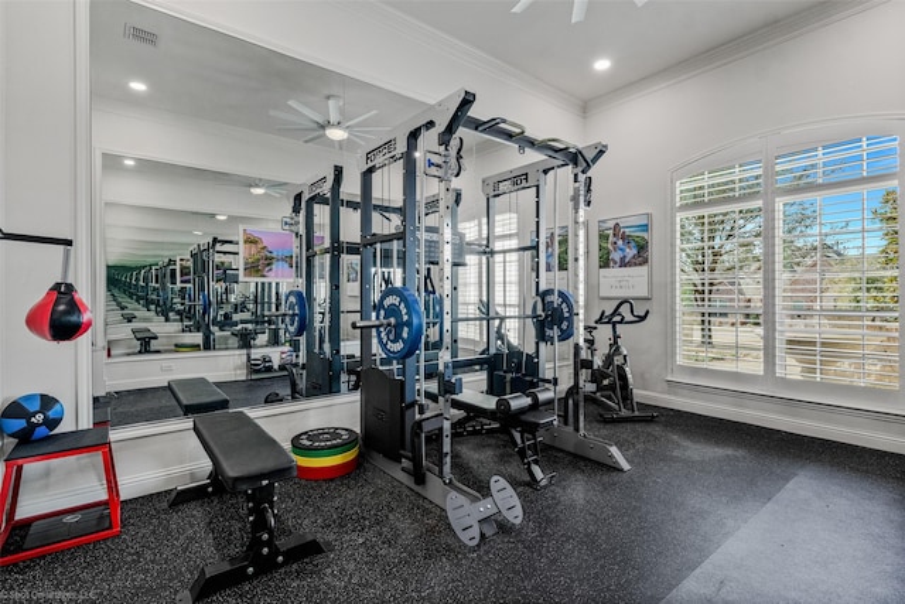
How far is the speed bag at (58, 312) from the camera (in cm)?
198.2
